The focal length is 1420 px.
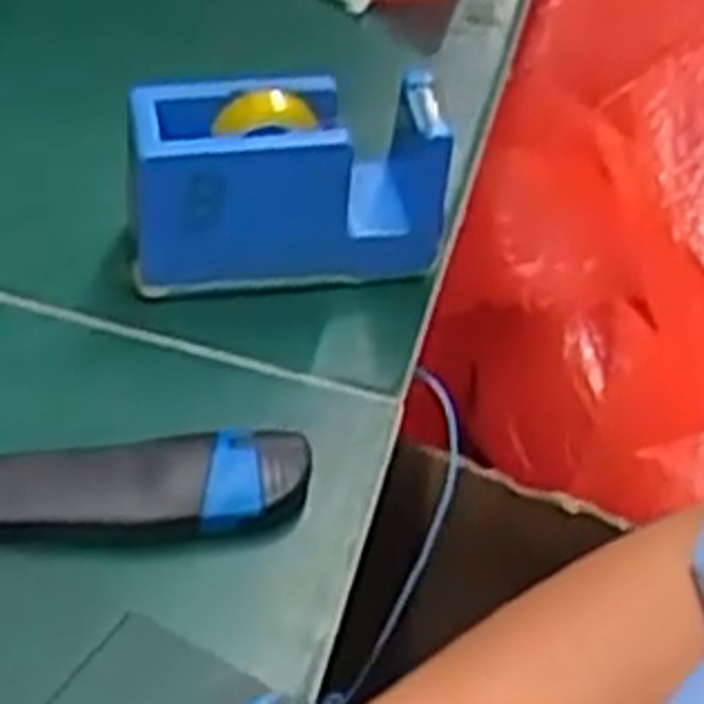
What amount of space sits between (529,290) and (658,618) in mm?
423

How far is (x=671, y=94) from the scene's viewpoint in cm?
87.9

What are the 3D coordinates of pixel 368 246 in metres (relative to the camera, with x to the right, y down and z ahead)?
(0.007, -0.045, 0.609)

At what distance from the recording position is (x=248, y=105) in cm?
57.2

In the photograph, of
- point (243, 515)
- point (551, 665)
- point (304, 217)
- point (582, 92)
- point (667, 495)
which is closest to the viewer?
point (551, 665)

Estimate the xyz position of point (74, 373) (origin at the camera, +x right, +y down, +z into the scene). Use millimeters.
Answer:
(-116, 9, 588)

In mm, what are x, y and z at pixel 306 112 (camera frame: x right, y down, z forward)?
(-19, -97, 579)

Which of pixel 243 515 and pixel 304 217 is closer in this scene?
pixel 243 515

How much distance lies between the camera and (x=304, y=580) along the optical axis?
0.525 meters

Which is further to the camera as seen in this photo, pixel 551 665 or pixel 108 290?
pixel 108 290

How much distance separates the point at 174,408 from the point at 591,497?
27.9 cm

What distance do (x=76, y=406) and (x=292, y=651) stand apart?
0.145 m

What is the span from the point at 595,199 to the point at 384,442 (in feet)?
1.283

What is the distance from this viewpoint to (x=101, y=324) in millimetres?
589

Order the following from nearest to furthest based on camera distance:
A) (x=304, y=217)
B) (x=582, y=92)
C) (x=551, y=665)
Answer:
1. (x=551, y=665)
2. (x=304, y=217)
3. (x=582, y=92)

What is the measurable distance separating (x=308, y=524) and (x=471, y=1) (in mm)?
359

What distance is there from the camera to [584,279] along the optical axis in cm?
87.6

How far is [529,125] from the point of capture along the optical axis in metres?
0.934

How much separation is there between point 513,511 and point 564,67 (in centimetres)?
34.2

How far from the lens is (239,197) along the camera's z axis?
580 mm

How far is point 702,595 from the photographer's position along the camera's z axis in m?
0.470

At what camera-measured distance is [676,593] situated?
1.558ft

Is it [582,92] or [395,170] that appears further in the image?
[582,92]
